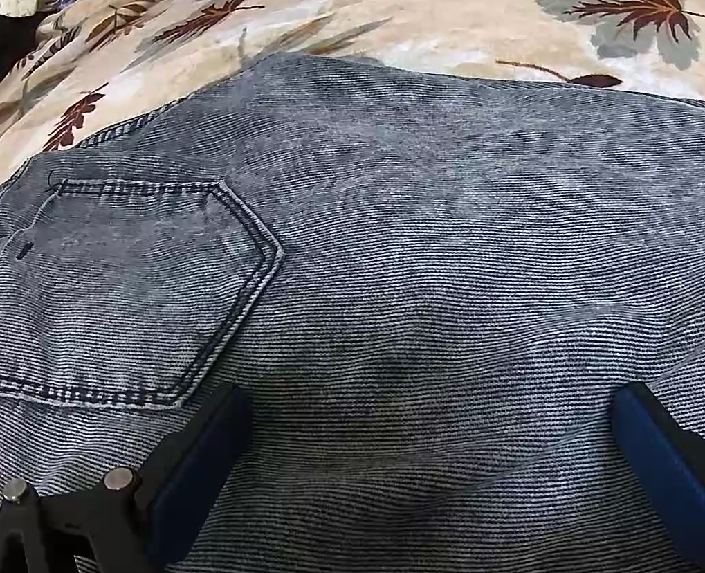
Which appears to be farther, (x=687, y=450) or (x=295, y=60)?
(x=295, y=60)

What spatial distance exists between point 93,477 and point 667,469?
0.145 m

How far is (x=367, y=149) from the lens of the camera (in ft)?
0.520

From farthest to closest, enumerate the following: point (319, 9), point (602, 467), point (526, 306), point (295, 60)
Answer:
point (319, 9), point (295, 60), point (526, 306), point (602, 467)

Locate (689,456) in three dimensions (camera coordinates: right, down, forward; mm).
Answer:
(65, 36, 60)

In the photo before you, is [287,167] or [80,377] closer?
[80,377]

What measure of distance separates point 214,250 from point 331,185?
0.160ft

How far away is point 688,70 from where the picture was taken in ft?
0.519

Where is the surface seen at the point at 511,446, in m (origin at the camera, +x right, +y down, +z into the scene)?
(0.036, 0.038, 0.090)

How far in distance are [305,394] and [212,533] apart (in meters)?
0.046

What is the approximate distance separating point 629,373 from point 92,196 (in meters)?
0.223

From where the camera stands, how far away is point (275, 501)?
0.094m

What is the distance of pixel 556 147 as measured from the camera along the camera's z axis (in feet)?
0.458

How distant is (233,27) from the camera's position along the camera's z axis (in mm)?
299

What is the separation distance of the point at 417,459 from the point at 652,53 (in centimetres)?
24.7

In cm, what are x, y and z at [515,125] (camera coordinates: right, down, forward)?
(6.4, -6.5, 15.2)

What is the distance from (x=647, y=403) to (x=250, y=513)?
0.098m

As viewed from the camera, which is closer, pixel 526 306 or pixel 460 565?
pixel 460 565

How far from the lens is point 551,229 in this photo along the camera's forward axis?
0.120 meters

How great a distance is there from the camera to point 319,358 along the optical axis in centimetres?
11.4

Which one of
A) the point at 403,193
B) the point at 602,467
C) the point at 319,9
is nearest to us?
the point at 602,467

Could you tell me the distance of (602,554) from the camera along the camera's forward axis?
7.0cm

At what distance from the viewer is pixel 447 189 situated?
0.457 ft
